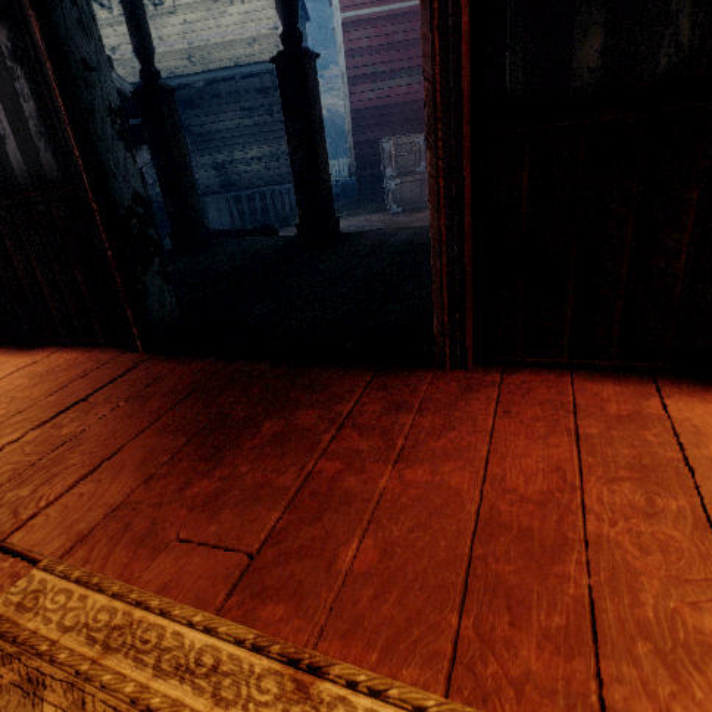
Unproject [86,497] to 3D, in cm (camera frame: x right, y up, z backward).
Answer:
(-83, -44, -139)

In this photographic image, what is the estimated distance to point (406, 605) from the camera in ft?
3.17

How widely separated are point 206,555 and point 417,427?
0.75 meters

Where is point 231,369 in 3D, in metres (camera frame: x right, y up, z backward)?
(-0.58, -0.07, -2.13)

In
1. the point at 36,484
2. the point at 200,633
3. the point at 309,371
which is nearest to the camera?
the point at 200,633

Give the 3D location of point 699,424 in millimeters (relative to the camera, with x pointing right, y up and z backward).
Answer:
(988, -201, -1421)

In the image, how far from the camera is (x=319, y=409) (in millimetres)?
1723

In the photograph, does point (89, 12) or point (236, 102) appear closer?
point (89, 12)

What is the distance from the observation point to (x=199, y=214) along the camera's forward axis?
5350 mm

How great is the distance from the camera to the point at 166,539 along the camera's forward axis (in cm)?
120

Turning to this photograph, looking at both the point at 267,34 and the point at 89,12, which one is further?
the point at 267,34

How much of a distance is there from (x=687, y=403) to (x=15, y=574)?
6.39 ft

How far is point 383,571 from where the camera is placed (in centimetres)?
105

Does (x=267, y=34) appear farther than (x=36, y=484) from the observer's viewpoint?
Yes

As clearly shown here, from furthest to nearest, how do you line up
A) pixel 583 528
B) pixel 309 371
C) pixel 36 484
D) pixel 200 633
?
1. pixel 309 371
2. pixel 36 484
3. pixel 583 528
4. pixel 200 633

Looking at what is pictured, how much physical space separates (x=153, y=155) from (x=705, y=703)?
5.70 metres

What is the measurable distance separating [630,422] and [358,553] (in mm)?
930

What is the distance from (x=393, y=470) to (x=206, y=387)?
1.00 meters

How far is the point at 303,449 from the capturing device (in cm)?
150

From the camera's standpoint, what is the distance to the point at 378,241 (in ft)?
14.2

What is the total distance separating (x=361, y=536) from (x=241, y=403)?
86cm

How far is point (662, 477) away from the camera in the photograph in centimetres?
124

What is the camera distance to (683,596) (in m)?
0.94
